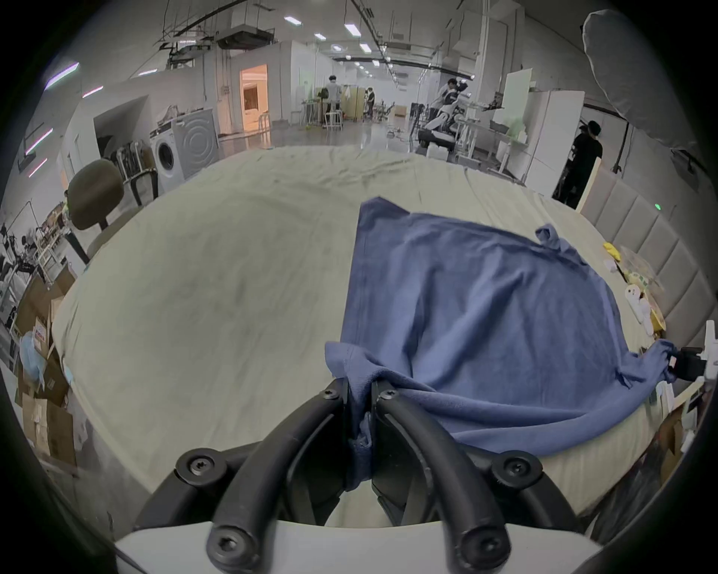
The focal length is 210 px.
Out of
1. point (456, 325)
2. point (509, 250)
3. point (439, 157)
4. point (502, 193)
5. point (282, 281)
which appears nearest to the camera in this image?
point (456, 325)

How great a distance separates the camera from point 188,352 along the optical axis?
186mm

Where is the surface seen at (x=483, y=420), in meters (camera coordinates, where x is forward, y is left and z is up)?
(0.126, -0.096, -0.103)

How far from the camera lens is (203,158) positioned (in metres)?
1.62

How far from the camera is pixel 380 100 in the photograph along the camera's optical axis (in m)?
4.68

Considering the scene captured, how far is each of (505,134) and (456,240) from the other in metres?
3.87

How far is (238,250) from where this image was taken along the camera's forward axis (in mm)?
304

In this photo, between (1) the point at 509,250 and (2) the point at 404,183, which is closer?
(1) the point at 509,250

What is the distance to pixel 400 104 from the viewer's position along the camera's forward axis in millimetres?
4627

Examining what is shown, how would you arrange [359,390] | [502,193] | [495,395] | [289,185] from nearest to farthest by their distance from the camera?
[359,390] < [495,395] < [289,185] < [502,193]

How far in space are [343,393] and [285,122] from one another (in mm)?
7324

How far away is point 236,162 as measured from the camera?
688mm

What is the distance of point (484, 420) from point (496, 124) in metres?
4.12

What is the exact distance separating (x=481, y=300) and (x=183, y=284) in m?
0.43

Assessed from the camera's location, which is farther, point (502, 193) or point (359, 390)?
point (502, 193)

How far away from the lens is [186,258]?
28.9 cm

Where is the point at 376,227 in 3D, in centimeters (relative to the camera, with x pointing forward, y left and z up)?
(34.9, -2.8, 10.2)

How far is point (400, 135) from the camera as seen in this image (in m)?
3.96

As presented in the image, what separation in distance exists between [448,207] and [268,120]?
23.486ft

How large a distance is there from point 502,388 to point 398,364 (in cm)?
12.1

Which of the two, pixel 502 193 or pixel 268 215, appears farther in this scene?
pixel 502 193

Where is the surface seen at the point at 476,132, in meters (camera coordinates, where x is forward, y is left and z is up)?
(2.899, -2.188, 2.920)

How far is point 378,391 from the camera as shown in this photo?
0.09m
